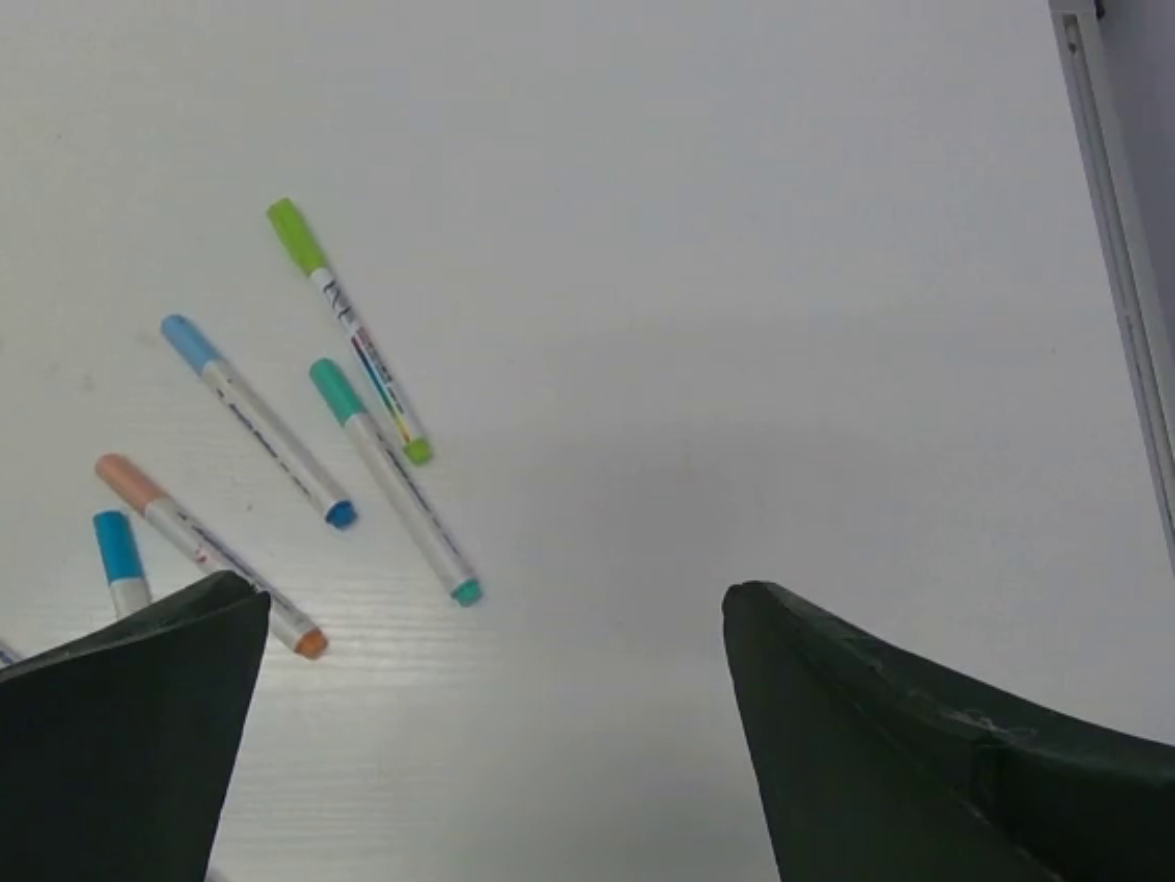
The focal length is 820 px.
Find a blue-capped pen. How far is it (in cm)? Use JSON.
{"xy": [188, 342], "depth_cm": 35.5}
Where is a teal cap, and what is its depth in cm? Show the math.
Pixel: (331, 383)
Endpoints: (317, 360), (351, 415)
Apparent span = sqrt((351 - 317)**2 + (415 - 360)**2) = 65 px
Actual span ~ 2.9 cm
Distance = focal length * actual span / apparent span = 820 * 2.9 / 65 = 36.6 cm
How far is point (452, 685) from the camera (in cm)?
32.7
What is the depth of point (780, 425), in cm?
36.1
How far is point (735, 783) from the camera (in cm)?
32.2
